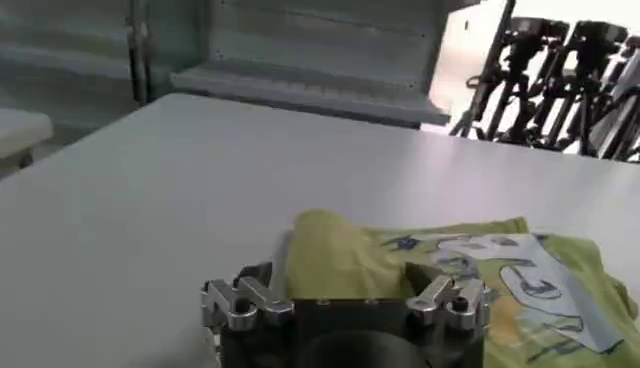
Operator: Which one is closer up, point (191, 170) or point (122, 323)?
Robot: Point (122, 323) is closest.
Operator: Find the distance between point (434, 192) and the camera.
Robot: Maybe 41.4 centimeters.
Operator: Distance from point (191, 170) to point (324, 145)?
Robot: Best guess: 20.5 centimeters.
Operator: is the camera less than 20 centimeters away from point (324, 145)
Robot: Nope
Operator: Checking: how far is point (195, 108) from my camera right now?
Robot: It's about 56.5 centimeters away.
Operator: Please report the distance between the lens and point (193, 162).
Robot: It's roughly 38.9 centimeters from the lens.
Operator: Say the depth of point (564, 106).
Robot: That's 122.2 centimeters.
Operator: Now find how far point (195, 108) is from point (193, 162).
Robot: Somewhere around 21.6 centimeters.
